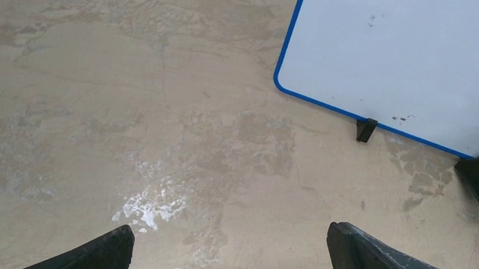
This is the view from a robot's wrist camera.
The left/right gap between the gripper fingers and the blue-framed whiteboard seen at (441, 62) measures 20.5 centimetres right.
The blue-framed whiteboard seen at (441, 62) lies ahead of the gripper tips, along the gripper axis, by 23.1 centimetres.
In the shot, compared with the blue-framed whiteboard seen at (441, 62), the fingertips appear lower.
